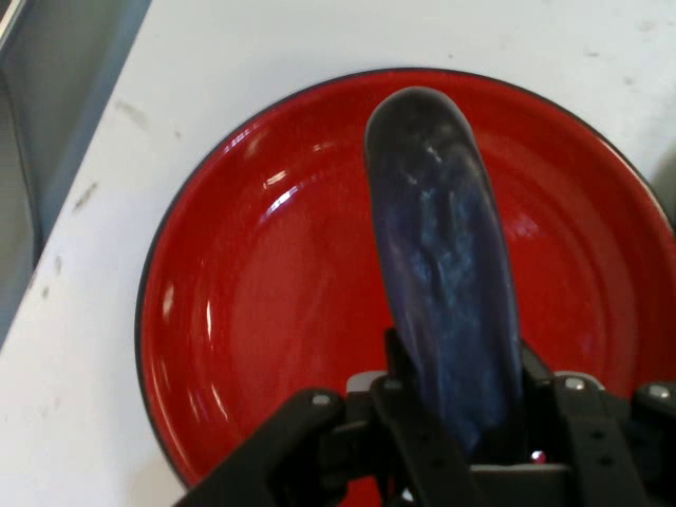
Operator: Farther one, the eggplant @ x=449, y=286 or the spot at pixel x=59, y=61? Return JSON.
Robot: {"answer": "spot at pixel x=59, y=61"}
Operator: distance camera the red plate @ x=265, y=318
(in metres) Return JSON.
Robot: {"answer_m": 0.317}
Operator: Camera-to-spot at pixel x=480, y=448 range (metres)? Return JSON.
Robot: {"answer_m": 0.148}
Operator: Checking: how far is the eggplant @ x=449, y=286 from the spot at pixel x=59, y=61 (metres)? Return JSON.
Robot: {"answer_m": 0.570}
